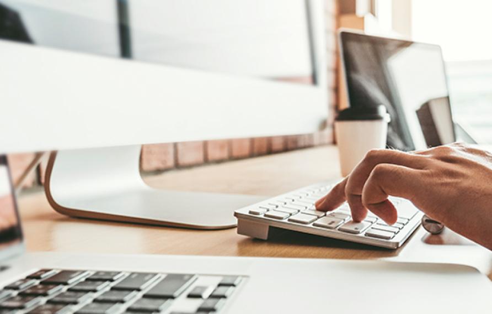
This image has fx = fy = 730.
point x=53, y=168 or the disposable coffee cup nearer to camera
Answer:
Point x=53, y=168.
Which is further off, the monitor stand @ x=129, y=192 or point x=130, y=5?
Answer:
The monitor stand @ x=129, y=192.
Depth check: is point x=286, y=10 in front of the white wireless keyboard @ x=327, y=222 from the camera's point of view? True or false?
Answer:
False.
What's the z-distance of point x=382, y=195 from the camera, in cm?
Answer:
Approximately 64.7 centimeters.
How far from the white wireless keyboard @ x=327, y=222 is the disposable coffee cup @ x=359, y=134, in cm?
Answer:
Approximately 35.0 centimeters.
